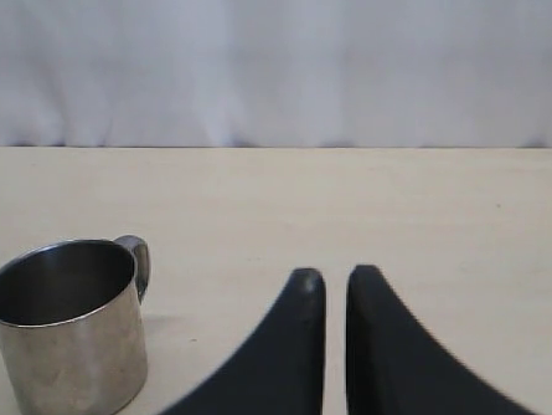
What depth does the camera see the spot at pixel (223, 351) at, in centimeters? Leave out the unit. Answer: 43.0
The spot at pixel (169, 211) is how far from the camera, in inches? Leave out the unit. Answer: 23.6
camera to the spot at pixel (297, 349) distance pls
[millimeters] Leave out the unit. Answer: 85
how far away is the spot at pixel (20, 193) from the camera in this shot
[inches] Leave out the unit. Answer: 25.2
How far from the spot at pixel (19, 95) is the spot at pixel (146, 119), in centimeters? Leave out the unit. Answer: 14.2
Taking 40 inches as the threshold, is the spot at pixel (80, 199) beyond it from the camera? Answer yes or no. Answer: No
